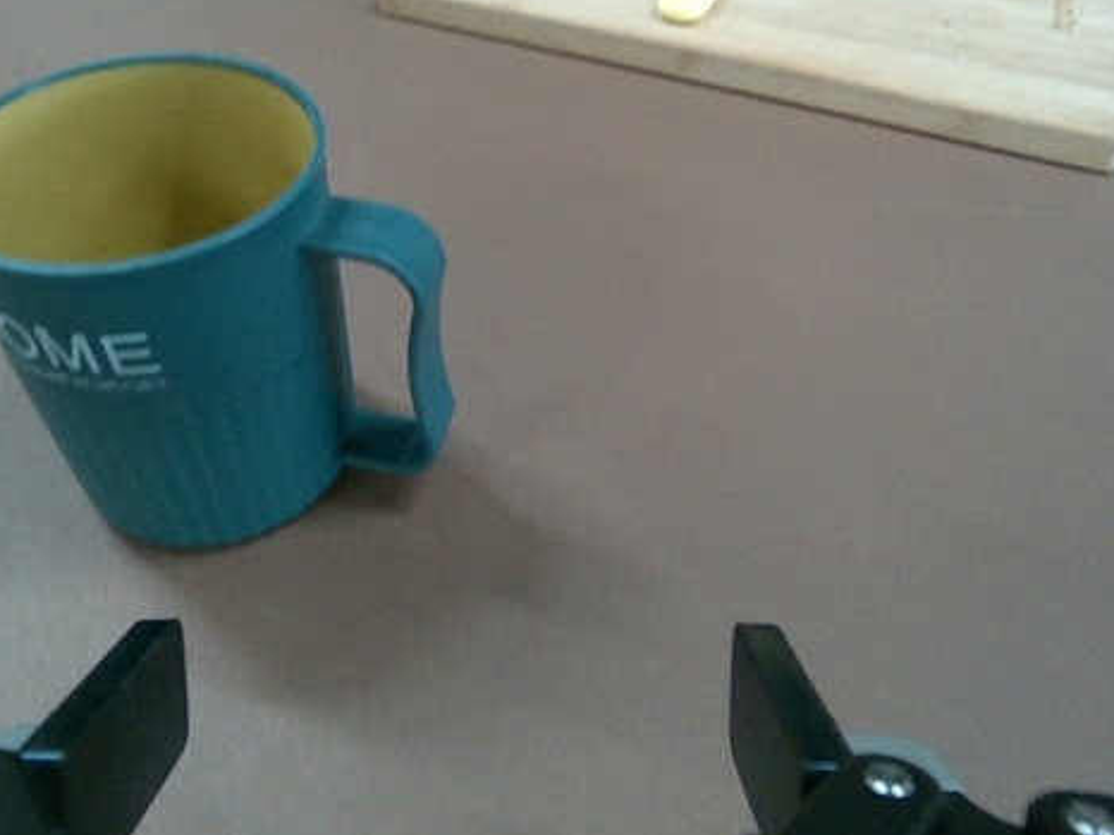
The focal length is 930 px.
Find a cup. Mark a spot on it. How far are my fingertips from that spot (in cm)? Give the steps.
Where the fingertips would meet: pixel (458, 676), depth ≈ 16.4 cm
Cup: pixel (144, 233), depth ≈ 25.1 cm
Ahead = object depth - fingertip depth = 25.1 - 16.4 = 8.7 cm
Right of the fingertips ≈ -9.1 cm
Down from the fingertips ≈ -8.7 cm
Total distance = sqrt(ahead^2 + right^2 + down^2) = sqrt(8.7^2 + (-9.1)^2 + (-8.7)^2) = 15.3 cm
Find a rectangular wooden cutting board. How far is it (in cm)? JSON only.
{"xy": [969, 22], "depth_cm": 41.8}
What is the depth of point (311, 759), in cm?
20.0
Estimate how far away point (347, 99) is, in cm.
39.9
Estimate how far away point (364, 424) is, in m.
0.247
